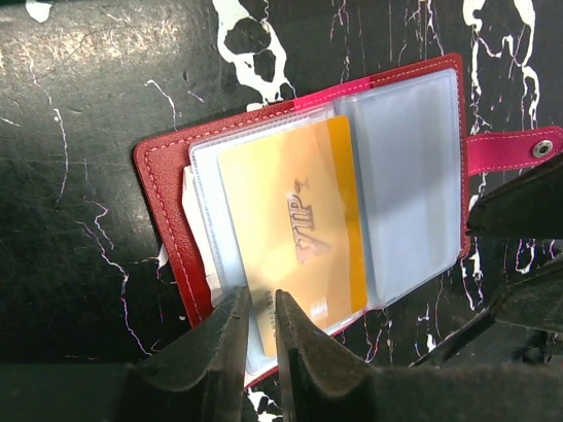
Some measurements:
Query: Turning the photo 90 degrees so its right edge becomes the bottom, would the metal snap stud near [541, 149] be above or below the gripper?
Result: Below.
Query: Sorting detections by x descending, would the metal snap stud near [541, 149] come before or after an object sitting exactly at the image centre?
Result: Before.
